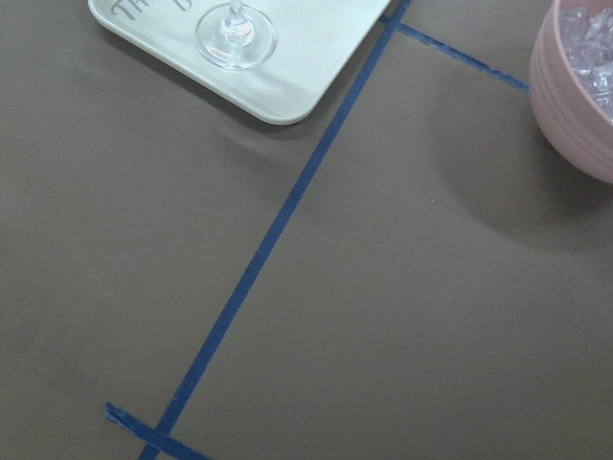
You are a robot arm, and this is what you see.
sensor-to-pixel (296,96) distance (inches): 15.0
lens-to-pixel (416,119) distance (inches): 15.4
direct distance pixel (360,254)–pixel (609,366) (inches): 8.2
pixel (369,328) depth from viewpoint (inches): 12.9
